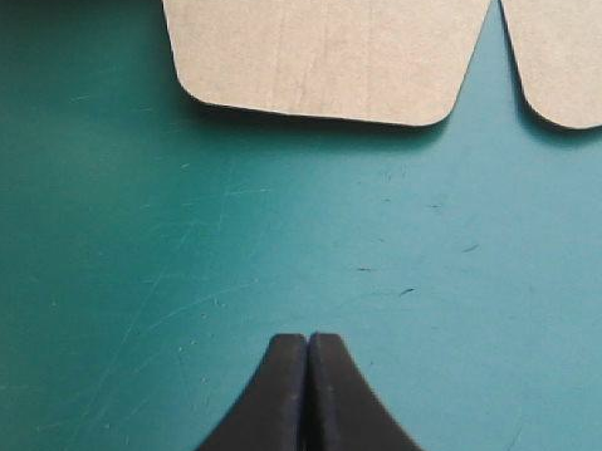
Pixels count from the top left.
How much distance separates the camera from pixel (337, 241) in inches? Just the number. Answer: 10.2
Tell me the distance from the viewpoint to pixel (464, 124). (in inches) Just the number. Answer: 11.2
camera to pixel (346, 92) distance pls
(in inches) Just the number. Answer: 11.2
Would you say pixel (391, 215) is behind pixel (209, 13), depth-wise, from the camera's view? Answer: No.
is pixel (143, 298) further away than 20 inches from cam Answer: No.
how far away is pixel (209, 13) from pixel (337, 241)
(in inches) Just the number. Answer: 5.3
